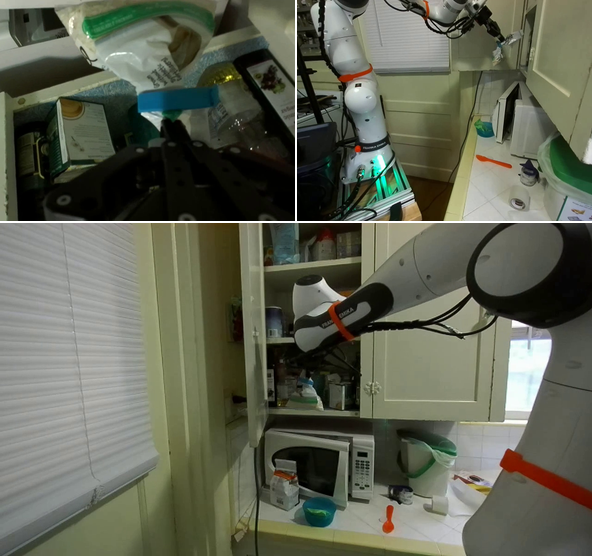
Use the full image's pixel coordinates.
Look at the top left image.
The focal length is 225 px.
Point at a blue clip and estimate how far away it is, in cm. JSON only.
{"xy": [177, 99], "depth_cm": 15.1}
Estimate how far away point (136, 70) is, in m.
0.149
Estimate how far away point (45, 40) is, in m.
0.375
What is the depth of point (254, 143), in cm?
34.3
